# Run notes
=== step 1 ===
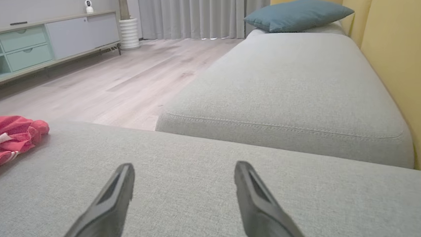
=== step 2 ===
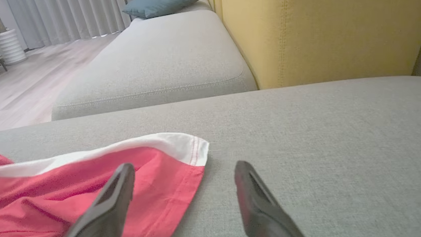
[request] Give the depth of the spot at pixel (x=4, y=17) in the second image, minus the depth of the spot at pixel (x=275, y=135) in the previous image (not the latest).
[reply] 266.4 centimetres.
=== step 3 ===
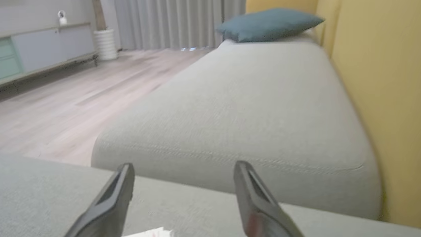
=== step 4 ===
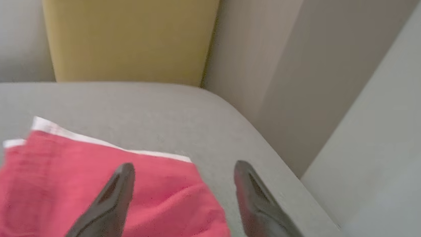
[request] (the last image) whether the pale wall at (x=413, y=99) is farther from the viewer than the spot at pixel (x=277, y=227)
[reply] Yes.
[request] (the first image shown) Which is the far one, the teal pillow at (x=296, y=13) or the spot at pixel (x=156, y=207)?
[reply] The teal pillow at (x=296, y=13).
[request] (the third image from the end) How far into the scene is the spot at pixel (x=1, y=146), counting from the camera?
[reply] 38.1 centimetres.
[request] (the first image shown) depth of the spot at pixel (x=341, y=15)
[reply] 154.7 centimetres.
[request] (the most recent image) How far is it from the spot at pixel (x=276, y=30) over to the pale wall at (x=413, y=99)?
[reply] 28.7 centimetres.
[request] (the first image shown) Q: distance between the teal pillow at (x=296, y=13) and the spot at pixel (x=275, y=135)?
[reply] 123.3 centimetres.
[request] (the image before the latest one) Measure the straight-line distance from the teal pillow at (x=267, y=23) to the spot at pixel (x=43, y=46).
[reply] 206.5 centimetres.
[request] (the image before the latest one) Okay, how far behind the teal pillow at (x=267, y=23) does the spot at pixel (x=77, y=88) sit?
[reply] 72.9 centimetres.
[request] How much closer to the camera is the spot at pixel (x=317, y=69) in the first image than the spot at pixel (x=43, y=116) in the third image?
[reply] 78.6 centimetres.
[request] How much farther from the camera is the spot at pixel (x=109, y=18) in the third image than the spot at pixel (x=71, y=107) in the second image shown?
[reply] 308.0 centimetres.
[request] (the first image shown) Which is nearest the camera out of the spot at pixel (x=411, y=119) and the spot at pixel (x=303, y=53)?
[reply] The spot at pixel (x=411, y=119).
